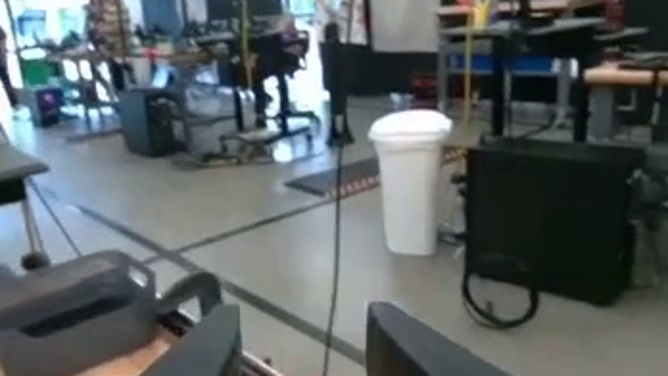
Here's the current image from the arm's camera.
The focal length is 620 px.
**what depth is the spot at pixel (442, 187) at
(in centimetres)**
345.7 cm

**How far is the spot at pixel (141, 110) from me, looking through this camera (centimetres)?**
527.9 cm

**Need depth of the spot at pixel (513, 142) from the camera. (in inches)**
105.4 in

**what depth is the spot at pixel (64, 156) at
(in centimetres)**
551.4 cm

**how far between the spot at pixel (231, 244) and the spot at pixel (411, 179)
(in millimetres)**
1040 mm

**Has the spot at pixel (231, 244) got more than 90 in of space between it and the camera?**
yes

